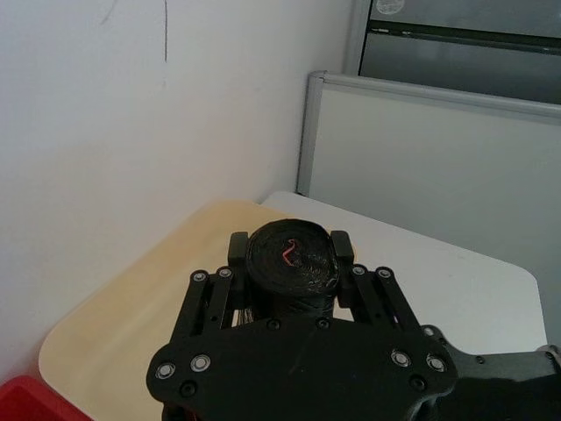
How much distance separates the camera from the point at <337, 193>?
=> around 87.6cm
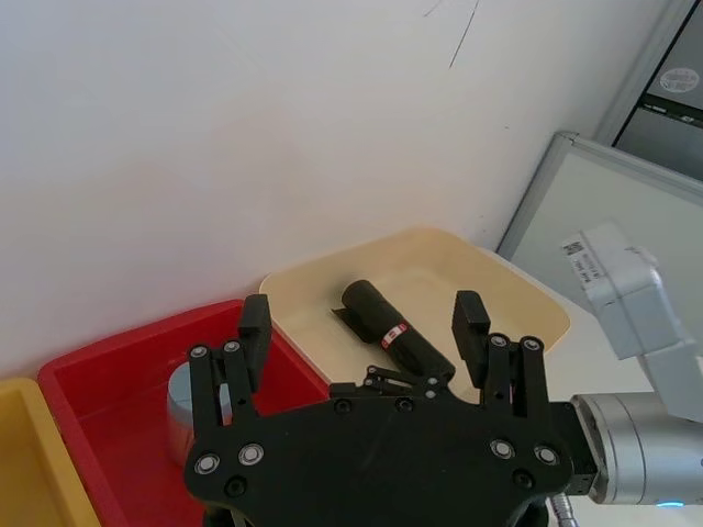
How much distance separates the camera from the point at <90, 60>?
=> around 25.2cm
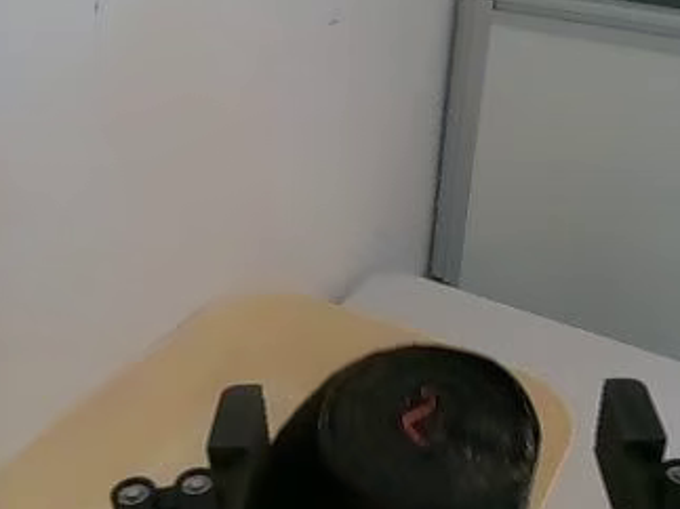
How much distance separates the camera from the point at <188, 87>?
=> around 48.1cm
